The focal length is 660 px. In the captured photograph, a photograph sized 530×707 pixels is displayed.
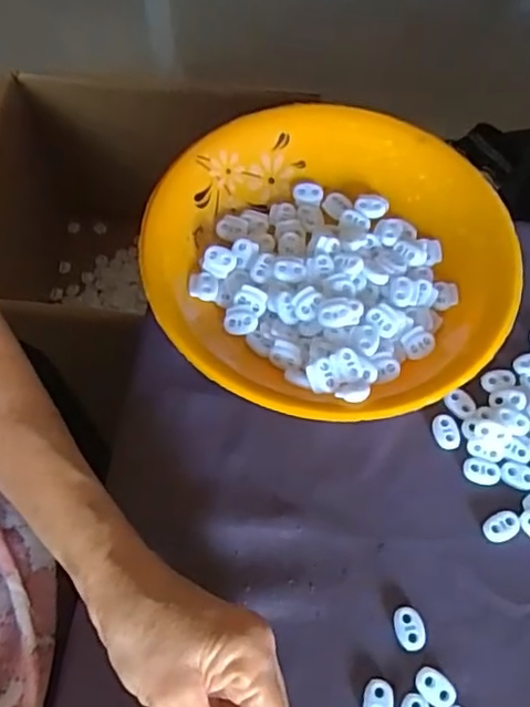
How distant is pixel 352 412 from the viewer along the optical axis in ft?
1.263

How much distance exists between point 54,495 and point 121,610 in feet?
0.218

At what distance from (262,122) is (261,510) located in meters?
0.282

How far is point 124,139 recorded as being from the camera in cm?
105.6

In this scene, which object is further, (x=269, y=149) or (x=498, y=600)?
(x=269, y=149)

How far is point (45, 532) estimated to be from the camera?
32.5 cm

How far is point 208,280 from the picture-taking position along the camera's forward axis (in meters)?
0.443

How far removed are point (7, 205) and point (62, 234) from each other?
0.118 m

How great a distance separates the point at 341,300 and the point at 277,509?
0.448 feet

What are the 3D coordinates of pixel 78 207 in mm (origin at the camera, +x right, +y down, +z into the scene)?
(-321, -251, 1159)

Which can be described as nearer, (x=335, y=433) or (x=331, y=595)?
(x=331, y=595)

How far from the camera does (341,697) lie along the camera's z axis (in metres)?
0.346

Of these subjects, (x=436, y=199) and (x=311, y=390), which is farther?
(x=436, y=199)

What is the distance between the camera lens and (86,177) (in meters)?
1.147

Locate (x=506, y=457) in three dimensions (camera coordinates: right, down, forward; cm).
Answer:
(15.0, 6.5, 40.7)

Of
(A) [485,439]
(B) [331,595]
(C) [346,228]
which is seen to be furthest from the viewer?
(C) [346,228]

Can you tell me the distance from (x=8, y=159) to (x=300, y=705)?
108.5cm

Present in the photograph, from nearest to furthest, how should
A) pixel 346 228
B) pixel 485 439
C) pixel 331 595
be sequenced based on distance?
pixel 331 595
pixel 485 439
pixel 346 228

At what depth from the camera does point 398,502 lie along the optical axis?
0.398 meters

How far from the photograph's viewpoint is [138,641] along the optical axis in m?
0.289

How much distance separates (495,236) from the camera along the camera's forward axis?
1.436 ft

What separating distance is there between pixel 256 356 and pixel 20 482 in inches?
6.29

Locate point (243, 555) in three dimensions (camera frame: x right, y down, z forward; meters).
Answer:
(-0.012, 0.116, 0.377)
